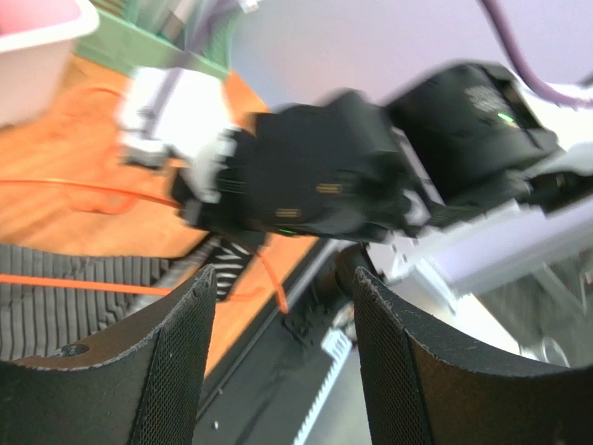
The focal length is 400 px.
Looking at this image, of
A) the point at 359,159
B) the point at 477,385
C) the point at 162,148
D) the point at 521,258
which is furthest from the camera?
the point at 521,258

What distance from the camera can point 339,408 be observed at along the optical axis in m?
0.573

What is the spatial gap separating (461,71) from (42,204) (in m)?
0.472

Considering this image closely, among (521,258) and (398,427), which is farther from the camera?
(521,258)

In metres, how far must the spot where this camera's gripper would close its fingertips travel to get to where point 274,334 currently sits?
0.446

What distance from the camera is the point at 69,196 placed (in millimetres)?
498

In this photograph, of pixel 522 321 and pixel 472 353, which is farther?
pixel 522 321

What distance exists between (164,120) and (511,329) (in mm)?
2896

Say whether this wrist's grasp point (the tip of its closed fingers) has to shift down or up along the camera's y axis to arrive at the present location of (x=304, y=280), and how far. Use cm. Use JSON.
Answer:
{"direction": "down", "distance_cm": 7.4}

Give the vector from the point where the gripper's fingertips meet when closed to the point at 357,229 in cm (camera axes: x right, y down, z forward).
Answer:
(3.9, -1.6, 7.7)

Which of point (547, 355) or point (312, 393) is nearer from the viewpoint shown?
point (312, 393)

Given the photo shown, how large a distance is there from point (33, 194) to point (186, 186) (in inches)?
12.81

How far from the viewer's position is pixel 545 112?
247 mm

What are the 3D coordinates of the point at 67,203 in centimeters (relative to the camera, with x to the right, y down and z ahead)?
(-28.8, -2.4, 49.1)

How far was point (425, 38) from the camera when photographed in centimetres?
67.7

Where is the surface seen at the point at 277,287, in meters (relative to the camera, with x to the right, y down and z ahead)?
(-0.030, 0.096, 0.594)

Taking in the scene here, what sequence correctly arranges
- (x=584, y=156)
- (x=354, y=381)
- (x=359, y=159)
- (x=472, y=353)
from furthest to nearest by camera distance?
1. (x=354, y=381)
2. (x=584, y=156)
3. (x=359, y=159)
4. (x=472, y=353)

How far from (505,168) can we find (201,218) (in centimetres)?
17.8

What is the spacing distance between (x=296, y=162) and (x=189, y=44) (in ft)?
2.007

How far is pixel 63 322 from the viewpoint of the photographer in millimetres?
419

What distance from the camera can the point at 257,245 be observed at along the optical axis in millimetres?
310

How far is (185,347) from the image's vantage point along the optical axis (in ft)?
0.334

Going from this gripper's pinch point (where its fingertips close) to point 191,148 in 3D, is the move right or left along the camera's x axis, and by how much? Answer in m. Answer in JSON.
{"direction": "left", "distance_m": 0.053}

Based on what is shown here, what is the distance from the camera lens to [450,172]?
0.223 m

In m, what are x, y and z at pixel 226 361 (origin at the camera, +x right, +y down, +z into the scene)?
(-0.091, 0.179, 0.512)

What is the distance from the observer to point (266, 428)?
0.495 meters

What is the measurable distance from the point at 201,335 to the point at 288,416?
0.456 m
